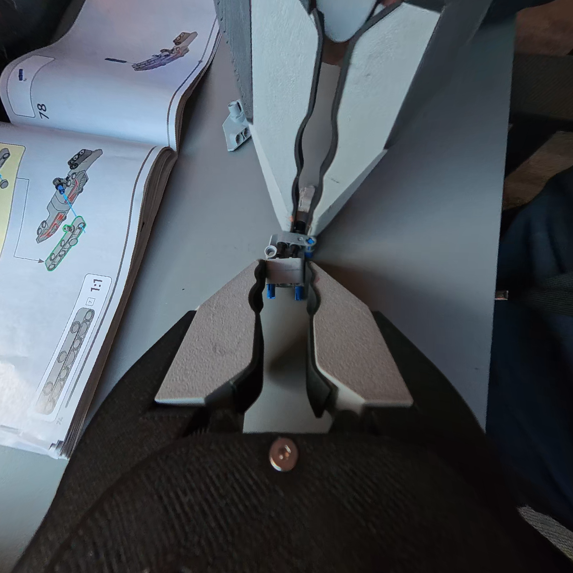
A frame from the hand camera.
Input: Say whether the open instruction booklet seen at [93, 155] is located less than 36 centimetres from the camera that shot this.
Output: yes
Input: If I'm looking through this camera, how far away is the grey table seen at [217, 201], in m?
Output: 0.168 metres
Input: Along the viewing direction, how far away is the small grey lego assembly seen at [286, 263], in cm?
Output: 14.0 centimetres
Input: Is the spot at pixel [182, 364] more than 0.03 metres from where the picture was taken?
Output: yes
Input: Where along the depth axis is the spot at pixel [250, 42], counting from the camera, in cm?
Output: 8.9 centimetres
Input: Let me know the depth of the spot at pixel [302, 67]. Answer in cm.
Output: 9.2 centimetres
